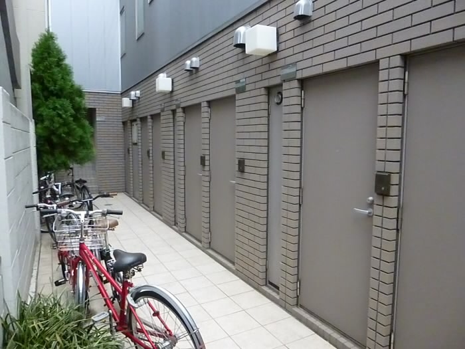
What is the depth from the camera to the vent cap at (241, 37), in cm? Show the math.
Opposite edges: (243, 25), (237, 48)
True span parallel to the image plane ~ 23.4 cm
Span in pixels = sqrt((243 - 237)**2 + (48 - 25)**2) = 24 px
Focal length ~ 340 px
Distance from the camera = focal length * true span / span in pixels = 340 * 23.4 / 24 = 331.5 cm
